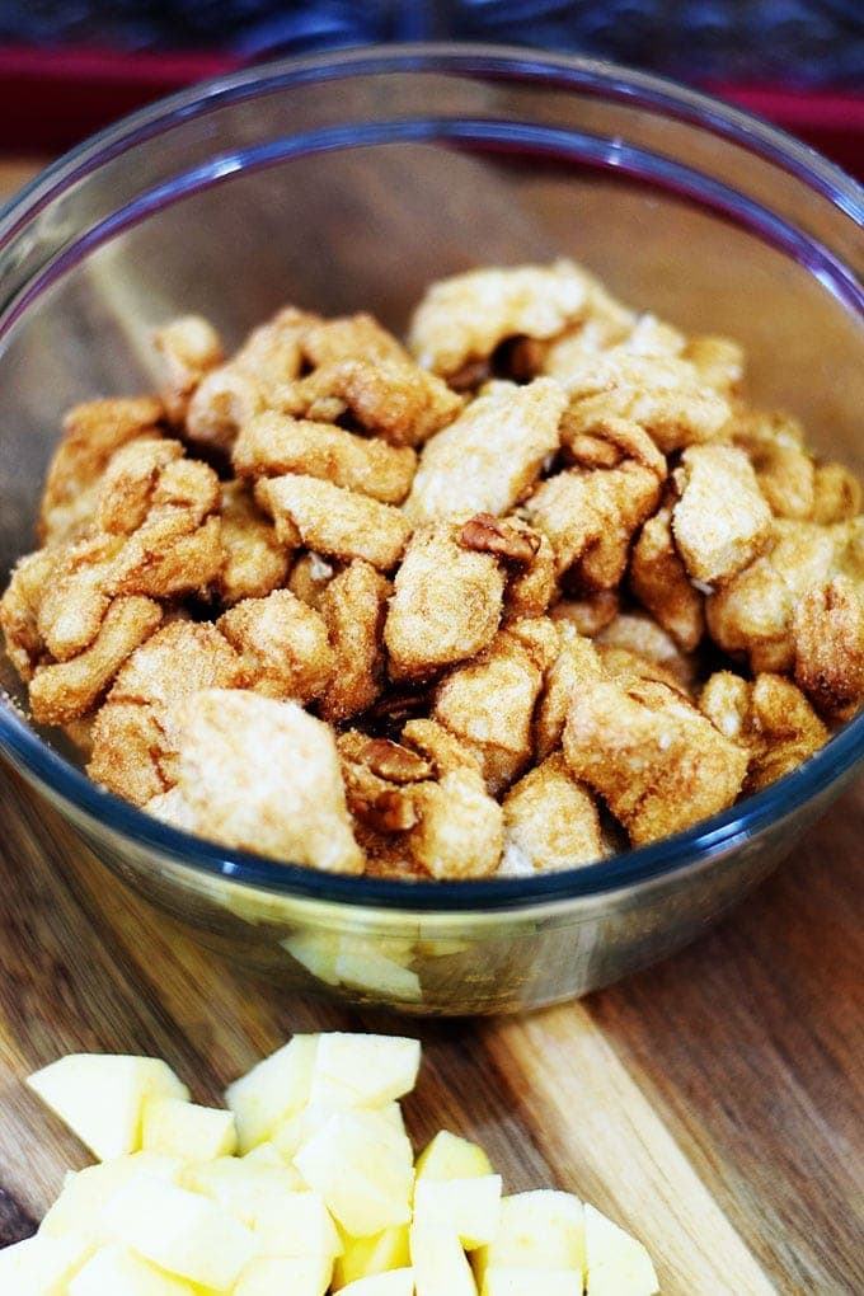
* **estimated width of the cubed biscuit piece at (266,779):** 28 millimeters
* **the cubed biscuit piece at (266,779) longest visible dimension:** 42 millimeters
